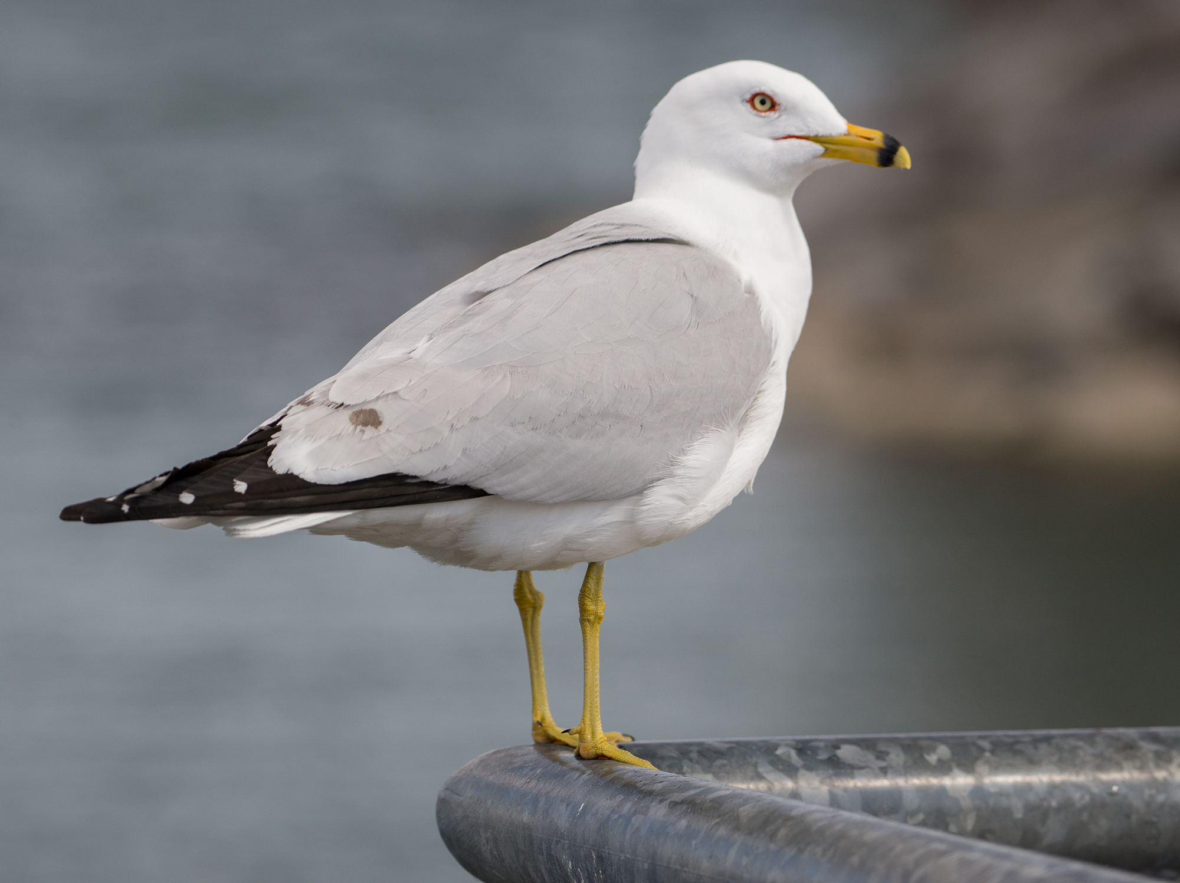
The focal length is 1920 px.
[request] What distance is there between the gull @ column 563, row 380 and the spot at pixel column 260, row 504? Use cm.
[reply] Approx. 13.5 cm.
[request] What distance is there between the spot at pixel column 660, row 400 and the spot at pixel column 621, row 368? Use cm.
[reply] Approx. 2.0 cm.
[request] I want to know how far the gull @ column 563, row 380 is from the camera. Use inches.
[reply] Approx. 28.7 in.
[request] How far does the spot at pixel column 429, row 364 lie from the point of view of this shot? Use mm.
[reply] Approx. 731 mm.
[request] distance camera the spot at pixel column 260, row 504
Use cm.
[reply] Approx. 65.5 cm.
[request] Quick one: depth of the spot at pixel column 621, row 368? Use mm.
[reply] Approx. 740 mm.
